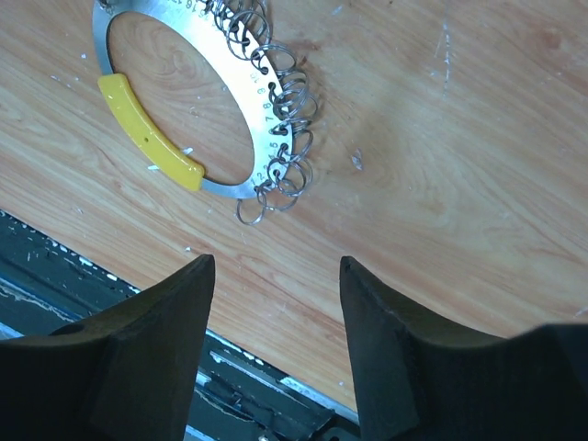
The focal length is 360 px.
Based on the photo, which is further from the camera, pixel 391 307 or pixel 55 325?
pixel 55 325

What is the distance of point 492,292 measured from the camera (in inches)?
8.41

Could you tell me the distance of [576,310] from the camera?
20.8 cm

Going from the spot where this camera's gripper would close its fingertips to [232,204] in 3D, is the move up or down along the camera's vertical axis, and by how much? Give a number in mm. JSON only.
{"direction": "up", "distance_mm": 28}

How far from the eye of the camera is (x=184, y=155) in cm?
21.4

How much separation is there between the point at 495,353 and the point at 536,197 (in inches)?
7.04

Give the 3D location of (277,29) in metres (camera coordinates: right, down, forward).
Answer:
(-0.007, -0.093, 0.175)

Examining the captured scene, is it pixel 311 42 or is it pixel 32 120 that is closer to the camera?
pixel 311 42

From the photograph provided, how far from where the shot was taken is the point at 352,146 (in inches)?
7.59

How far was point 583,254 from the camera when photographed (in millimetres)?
193

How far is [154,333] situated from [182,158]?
14.7cm

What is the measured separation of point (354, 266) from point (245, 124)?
0.359 ft

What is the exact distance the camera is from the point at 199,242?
23.9 centimetres

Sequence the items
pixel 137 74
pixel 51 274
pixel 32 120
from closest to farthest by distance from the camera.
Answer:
pixel 137 74, pixel 32 120, pixel 51 274

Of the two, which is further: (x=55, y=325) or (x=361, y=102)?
(x=55, y=325)

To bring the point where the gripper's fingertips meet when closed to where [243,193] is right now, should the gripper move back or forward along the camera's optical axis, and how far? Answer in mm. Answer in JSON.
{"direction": "forward", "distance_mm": 66}

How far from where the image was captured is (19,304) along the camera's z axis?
299 mm

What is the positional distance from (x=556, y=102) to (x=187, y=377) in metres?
0.195

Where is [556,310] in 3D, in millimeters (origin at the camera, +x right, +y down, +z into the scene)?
(158, 55, 210)

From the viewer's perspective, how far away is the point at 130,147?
0.219 meters

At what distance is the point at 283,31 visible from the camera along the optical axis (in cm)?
17.5

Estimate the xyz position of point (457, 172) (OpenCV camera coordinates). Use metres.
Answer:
(0.088, -0.024, 0.188)

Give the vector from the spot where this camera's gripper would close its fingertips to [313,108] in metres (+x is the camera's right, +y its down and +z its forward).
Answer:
(0.018, -0.077, 0.039)

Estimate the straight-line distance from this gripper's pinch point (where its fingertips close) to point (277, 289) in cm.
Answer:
9.9

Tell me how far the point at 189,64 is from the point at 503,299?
0.226 m

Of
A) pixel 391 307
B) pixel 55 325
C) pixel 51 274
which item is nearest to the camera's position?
pixel 391 307

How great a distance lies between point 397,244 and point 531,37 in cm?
11.9
